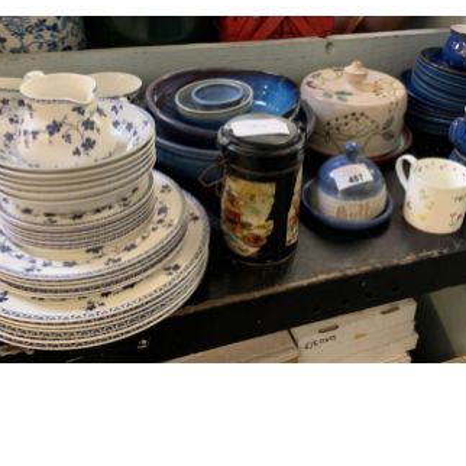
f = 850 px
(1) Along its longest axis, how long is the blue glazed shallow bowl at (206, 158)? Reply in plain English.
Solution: Roughly 8.6 in.
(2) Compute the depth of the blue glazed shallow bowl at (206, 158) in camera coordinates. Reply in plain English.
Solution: The camera is 44.9 in from the blue glazed shallow bowl at (206, 158).
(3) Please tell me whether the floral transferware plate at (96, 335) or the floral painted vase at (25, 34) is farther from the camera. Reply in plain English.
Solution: Looks like the floral painted vase.
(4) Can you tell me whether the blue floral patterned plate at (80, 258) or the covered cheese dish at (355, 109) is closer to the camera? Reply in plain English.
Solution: The blue floral patterned plate is closest.
